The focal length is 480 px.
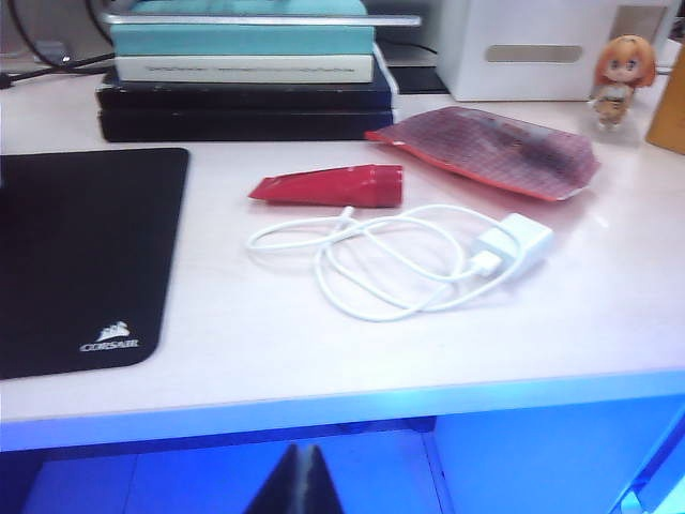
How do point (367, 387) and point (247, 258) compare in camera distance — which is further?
point (247, 258)

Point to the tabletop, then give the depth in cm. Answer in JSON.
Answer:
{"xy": [321, 353], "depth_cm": 27.4}

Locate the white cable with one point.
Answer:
[364,262]

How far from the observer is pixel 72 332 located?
277mm

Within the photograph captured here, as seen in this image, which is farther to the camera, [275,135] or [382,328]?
[275,135]

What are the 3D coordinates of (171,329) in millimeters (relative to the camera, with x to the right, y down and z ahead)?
(-106, 42, 286)

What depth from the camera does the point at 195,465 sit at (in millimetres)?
994

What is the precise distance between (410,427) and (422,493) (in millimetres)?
143

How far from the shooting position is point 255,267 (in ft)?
1.093

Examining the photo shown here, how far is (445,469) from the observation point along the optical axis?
0.963 m

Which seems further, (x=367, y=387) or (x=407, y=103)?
(x=407, y=103)

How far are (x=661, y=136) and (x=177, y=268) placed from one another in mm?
495

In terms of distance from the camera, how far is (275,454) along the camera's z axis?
101.7 centimetres

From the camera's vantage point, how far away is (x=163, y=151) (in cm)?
46.1

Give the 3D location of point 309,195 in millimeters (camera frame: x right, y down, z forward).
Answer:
(-34, -51, 390)

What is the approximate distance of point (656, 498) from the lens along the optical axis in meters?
0.395

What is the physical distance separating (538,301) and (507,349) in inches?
2.04

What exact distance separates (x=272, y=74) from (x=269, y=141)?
0.066 metres

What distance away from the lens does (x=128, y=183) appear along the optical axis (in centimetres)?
41.1
